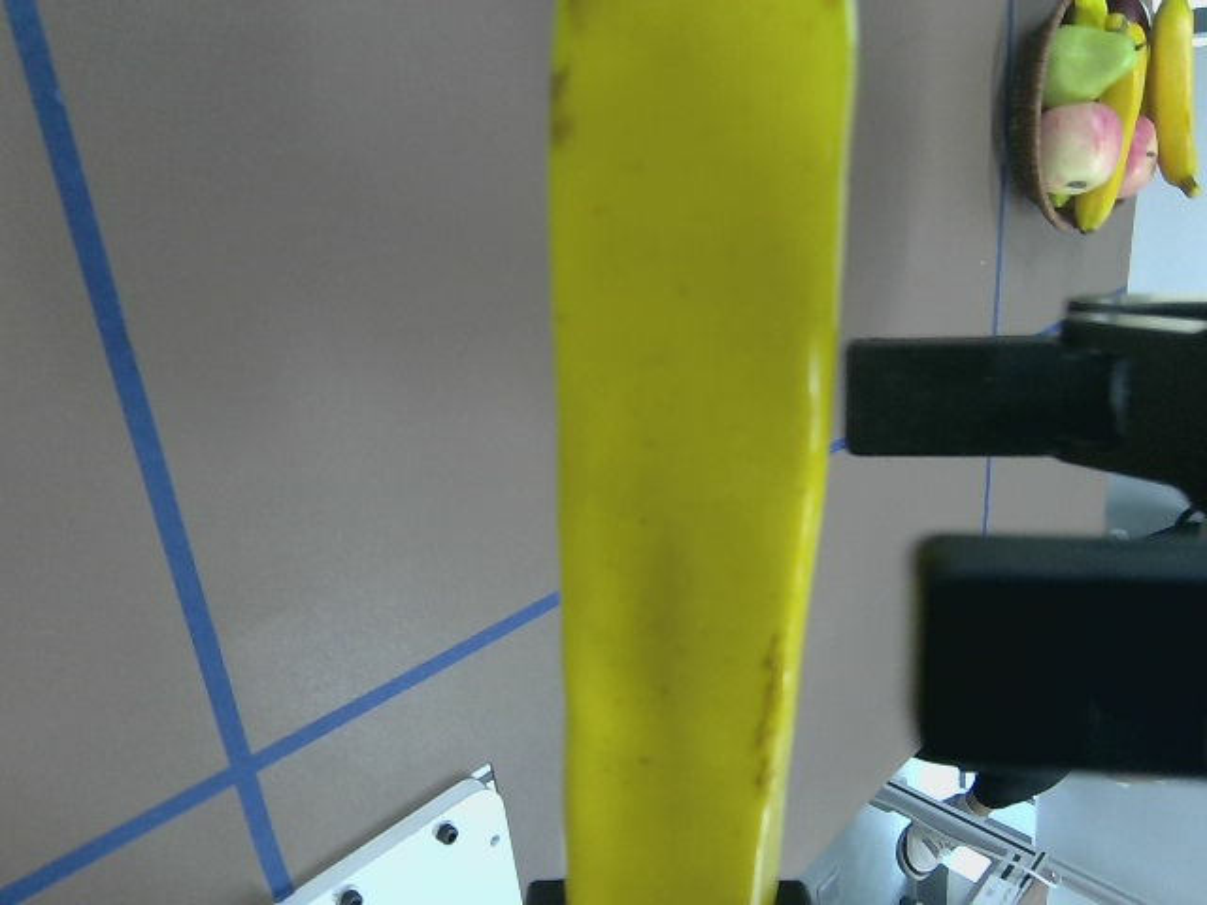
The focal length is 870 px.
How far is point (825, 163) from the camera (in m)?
0.098
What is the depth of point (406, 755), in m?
0.480
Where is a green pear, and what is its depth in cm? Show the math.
Location: (1091, 57)
Opposite edges: (1048, 64), (1121, 76)
Size in the image = sqrt((1121 - 1048)^2 + (76 - 64)^2) = 74 px
True size ≈ 6.3 cm
Depth = focal length * true size / size in the image = 870 * 6.3 / 74 = 74.1 cm
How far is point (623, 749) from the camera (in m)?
0.119
